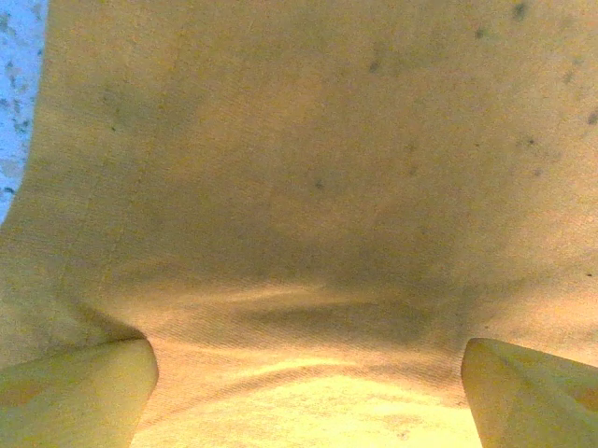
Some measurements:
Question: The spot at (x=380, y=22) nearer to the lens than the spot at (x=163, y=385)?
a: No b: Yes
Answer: b

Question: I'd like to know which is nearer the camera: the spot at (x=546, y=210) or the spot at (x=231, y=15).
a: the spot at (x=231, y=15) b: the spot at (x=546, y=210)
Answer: a

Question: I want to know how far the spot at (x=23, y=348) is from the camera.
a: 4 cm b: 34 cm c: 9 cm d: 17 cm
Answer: c

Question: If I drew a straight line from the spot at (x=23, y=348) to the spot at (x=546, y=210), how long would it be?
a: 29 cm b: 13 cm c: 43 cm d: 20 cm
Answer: b

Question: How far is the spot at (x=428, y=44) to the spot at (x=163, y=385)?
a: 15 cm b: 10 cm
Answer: b

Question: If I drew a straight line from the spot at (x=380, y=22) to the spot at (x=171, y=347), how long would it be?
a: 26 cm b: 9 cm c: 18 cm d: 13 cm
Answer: b

